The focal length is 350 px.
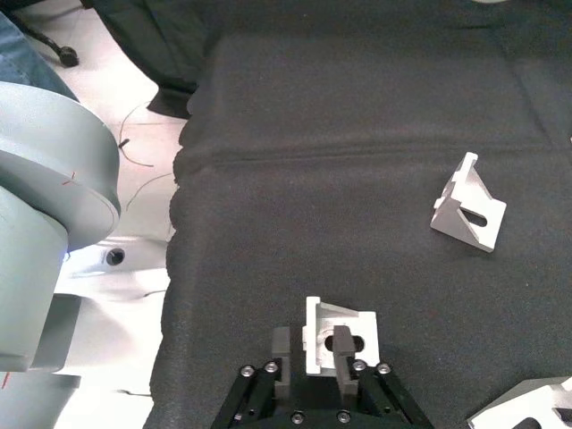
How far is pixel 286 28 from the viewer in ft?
1.056

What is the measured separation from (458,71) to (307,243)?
0.646 ft

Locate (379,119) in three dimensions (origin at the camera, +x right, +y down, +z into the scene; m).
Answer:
(0.072, -0.074, 0.270)

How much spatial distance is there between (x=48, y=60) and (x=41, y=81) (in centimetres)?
71.4

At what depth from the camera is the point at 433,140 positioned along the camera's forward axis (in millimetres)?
259

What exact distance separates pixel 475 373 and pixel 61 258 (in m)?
0.317

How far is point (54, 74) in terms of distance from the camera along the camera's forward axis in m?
0.898

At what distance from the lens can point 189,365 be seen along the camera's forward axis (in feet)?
0.661

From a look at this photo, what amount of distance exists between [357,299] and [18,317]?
236mm

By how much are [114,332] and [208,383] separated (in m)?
0.368

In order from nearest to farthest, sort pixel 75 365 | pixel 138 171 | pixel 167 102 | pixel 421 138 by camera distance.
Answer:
pixel 421 138
pixel 75 365
pixel 138 171
pixel 167 102

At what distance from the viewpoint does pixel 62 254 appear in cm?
29.7

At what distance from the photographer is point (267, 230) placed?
0.234m

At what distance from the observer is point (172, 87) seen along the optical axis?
1.201 metres

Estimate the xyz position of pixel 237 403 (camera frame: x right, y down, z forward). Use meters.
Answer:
(-0.016, 0.064, 0.120)

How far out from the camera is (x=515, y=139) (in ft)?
0.841

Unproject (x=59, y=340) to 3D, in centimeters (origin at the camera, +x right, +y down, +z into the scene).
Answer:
(-30.4, 16.8, 47.0)

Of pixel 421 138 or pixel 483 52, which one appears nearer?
pixel 421 138

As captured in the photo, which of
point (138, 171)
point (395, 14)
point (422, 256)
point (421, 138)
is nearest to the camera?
point (422, 256)

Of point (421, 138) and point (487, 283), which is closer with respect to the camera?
point (487, 283)

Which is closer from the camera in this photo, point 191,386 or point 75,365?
point 191,386

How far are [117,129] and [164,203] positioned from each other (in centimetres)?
36.5

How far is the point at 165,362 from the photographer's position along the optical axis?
208 mm
